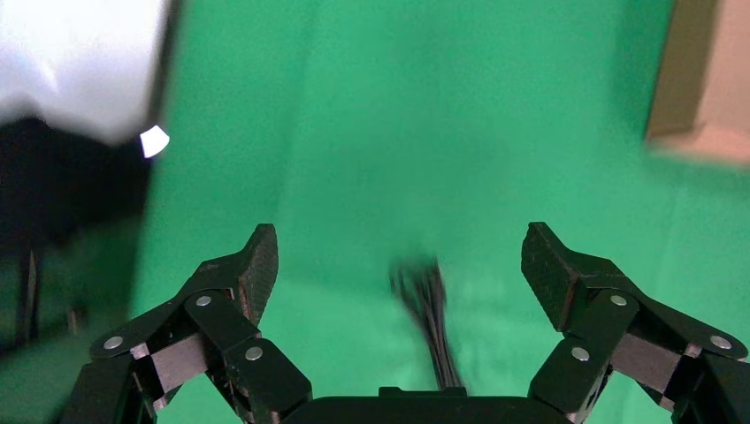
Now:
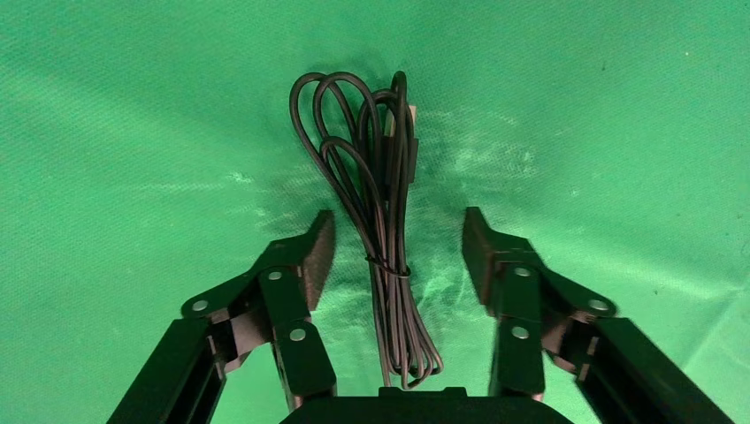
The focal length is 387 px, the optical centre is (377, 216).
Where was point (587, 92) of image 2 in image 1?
[515, 239]
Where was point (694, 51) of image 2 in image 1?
[562, 215]
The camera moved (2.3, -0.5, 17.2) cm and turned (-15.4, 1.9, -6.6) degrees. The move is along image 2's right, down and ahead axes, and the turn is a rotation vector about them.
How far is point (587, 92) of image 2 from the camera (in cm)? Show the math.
Match in image 1: (515, 239)
Lens distortion: small
Without the rotation = (515, 239) rotated by (15.4, -1.9, 6.6) degrees = (505, 150)
Shift in x = 505 - 587 = -82 px
Pixels from centre = 505 - 377 = 128 px
Depth = (focal length * move right - pixels from centre * move ahead) / shift = (387 * 2.3 - 128 * 17.2) / (-82) = (890.1 - 2201.6) / (-82) = -1311.5 / (-82) = 16.0 cm
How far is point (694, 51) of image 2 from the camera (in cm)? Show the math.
Match in image 1: (562, 215)
Lens distortion: small
Without the rotation = (562, 215) rotated by (15.4, -1.9, 6.6) degrees = (557, 131)
Shift in x = 557 - 694 = -137 px
Pixels from centre = 557 - 377 = 180 px
Depth = (focal length * move right - pixels from centre * move ahead) / shift = (387 * 2.3 - 180 * 17.2) / (-137) = (890.1 - 3096) / (-137) = -2205.9 / (-137) = 16.1 cm
